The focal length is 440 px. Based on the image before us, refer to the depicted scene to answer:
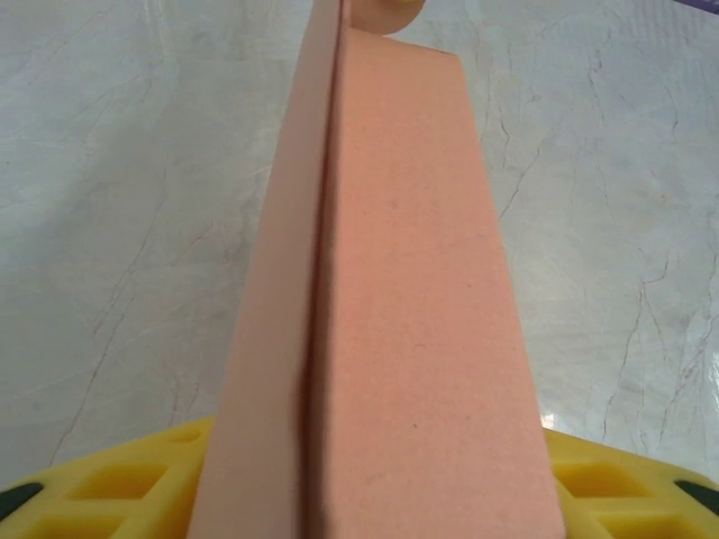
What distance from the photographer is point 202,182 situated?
0.215 m

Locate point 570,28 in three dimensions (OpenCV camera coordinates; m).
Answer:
(0.188, -0.210, 0.377)

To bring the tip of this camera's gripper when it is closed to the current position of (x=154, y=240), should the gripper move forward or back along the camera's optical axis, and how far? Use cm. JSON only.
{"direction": "forward", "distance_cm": 9.9}

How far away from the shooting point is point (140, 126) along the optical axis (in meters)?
0.228

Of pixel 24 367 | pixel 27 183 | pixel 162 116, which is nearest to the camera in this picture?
pixel 24 367

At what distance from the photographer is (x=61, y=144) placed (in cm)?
21.2

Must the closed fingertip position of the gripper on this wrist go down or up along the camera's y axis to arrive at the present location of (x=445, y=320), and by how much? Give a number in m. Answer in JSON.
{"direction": "up", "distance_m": 0.029}

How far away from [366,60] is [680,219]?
0.262 m

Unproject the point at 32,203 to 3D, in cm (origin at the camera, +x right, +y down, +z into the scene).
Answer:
(-14.1, -3.0, 19.2)

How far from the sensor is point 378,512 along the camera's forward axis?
0.144 ft

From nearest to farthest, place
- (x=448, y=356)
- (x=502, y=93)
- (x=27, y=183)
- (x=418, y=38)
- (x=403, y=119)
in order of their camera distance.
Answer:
(x=448, y=356) < (x=403, y=119) < (x=27, y=183) < (x=502, y=93) < (x=418, y=38)

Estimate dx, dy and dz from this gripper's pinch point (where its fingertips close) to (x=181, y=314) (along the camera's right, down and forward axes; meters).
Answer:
(-0.070, -0.018, 0.083)

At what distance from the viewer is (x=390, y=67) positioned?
3.54 inches

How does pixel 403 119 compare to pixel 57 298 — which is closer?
pixel 403 119

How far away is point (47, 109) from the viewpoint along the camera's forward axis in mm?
223

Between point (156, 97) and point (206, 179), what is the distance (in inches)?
2.65

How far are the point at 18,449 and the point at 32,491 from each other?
0.107 metres

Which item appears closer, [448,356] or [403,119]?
[448,356]

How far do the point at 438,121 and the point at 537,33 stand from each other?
35.4 cm

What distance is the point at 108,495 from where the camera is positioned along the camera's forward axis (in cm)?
6.9

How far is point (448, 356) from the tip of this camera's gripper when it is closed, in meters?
0.045

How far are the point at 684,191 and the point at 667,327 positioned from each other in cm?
11.5

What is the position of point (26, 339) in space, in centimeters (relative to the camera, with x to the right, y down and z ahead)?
(-12.0, 2.5, 16.0)

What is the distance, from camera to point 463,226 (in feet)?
0.230

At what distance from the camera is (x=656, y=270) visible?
0.237 meters

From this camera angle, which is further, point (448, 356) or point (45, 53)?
point (45, 53)

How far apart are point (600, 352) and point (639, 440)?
0.039m
